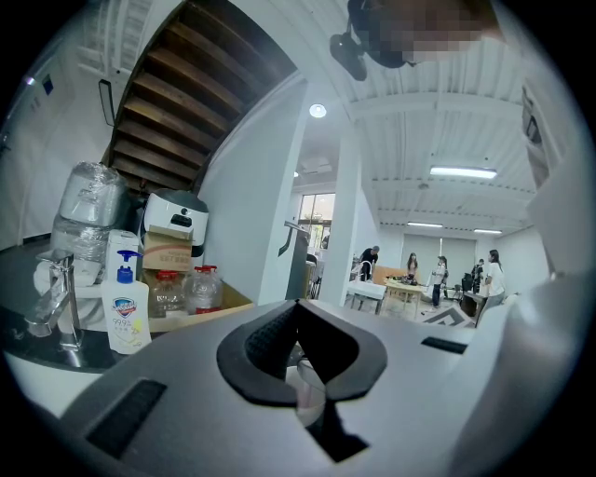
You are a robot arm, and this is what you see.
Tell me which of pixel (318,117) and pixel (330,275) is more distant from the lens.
pixel (318,117)

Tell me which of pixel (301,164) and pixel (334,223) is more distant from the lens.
pixel (301,164)

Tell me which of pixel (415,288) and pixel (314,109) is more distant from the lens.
pixel (314,109)

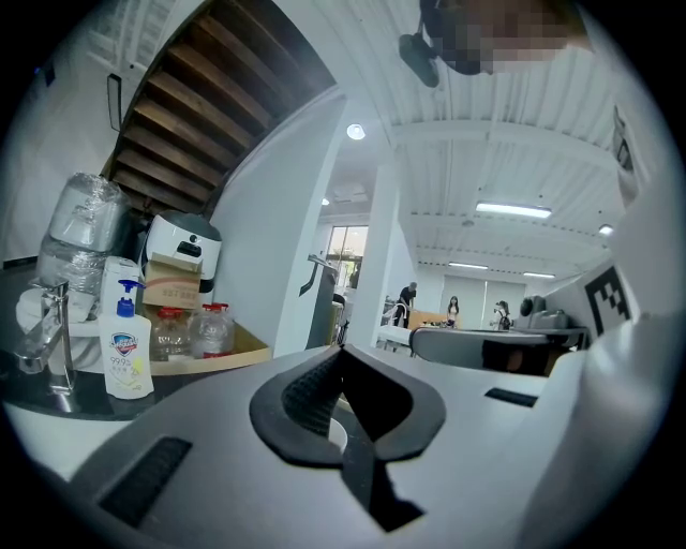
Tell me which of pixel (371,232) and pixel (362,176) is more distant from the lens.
pixel (362,176)

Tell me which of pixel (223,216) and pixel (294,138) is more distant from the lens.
pixel (223,216)

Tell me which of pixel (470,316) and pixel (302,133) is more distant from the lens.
pixel (470,316)

